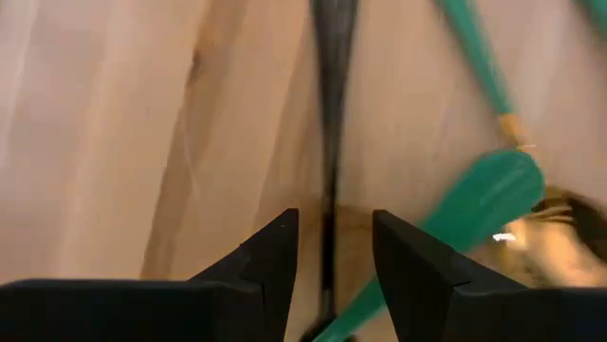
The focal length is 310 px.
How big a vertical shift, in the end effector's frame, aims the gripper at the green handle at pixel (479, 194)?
Up: 0.015 meters.
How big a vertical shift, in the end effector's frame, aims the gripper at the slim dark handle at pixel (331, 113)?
Up: 0.038 meters.
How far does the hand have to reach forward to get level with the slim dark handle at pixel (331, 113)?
Approx. 0.016 meters.
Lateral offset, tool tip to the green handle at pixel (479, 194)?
Right: 0.047 meters.
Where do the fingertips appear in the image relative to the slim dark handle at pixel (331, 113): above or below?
Below.
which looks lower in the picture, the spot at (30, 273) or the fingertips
The spot at (30, 273).
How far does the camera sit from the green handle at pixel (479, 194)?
Approx. 0.100 meters.
